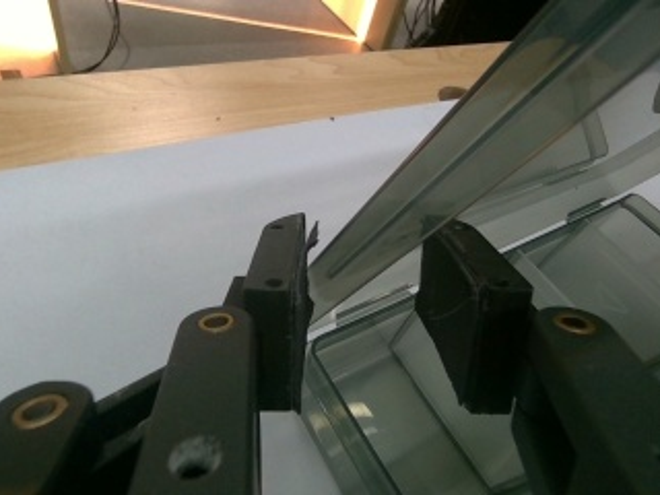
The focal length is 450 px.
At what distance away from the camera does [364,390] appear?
0.554 feet

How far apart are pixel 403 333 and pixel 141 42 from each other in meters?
1.610

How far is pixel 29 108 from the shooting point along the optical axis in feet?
0.823

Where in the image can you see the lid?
(522, 133)

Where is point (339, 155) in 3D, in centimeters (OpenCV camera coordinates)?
(0.5, -5.2, 25.5)

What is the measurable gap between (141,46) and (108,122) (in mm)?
1416

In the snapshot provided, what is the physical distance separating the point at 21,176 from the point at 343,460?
0.180m

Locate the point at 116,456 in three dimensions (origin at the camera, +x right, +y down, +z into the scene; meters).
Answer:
(-0.029, 0.029, 0.061)

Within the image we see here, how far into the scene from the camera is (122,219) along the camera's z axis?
0.193m

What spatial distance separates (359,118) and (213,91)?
0.103 metres

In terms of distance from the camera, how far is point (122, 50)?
4.634 feet

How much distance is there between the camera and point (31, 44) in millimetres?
1366

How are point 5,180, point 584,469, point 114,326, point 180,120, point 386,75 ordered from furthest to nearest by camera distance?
point 386,75 > point 180,120 > point 5,180 > point 114,326 > point 584,469

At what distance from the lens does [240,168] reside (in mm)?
230

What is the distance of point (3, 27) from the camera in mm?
1379

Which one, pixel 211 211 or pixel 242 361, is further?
pixel 211 211

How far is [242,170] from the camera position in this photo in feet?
0.753

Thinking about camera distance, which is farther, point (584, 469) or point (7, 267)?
point (7, 267)
